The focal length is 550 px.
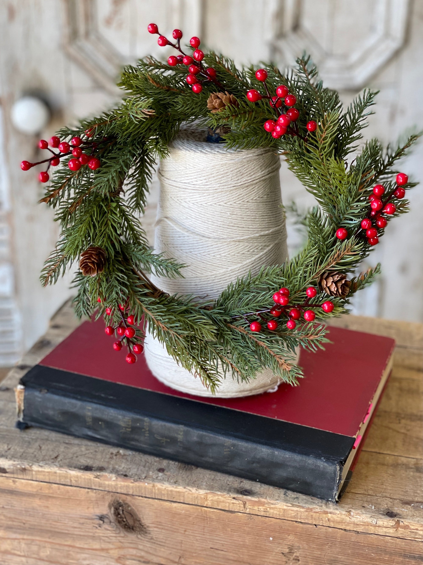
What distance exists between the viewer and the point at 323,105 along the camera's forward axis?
520 mm

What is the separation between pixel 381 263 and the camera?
158 centimetres

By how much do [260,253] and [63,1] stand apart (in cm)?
102

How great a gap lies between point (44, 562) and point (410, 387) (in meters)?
0.50

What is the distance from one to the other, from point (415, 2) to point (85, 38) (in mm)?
789

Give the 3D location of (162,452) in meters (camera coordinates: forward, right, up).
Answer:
(0.59, -0.05, -0.18)

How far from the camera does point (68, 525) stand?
0.60 meters

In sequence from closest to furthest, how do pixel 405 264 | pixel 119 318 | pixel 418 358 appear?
pixel 119 318, pixel 418 358, pixel 405 264

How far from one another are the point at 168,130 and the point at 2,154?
1.05 m

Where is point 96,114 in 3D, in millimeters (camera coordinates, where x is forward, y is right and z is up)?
(1204, -251, 366)

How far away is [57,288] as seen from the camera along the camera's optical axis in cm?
157

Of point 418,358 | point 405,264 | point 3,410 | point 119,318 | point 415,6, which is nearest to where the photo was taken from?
point 119,318

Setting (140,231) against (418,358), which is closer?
(140,231)

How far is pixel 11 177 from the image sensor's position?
4.78 ft

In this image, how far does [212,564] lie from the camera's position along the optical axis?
0.58m

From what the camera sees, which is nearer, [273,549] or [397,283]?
[273,549]

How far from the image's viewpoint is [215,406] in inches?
23.5

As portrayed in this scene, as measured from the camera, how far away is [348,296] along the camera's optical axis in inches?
19.9

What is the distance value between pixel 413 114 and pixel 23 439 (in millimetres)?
1220

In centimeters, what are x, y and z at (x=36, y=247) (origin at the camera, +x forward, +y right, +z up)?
(152, -48, 10)

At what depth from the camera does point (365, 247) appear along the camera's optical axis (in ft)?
1.68

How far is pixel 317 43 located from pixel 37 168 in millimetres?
749

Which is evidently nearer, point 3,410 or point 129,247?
point 129,247
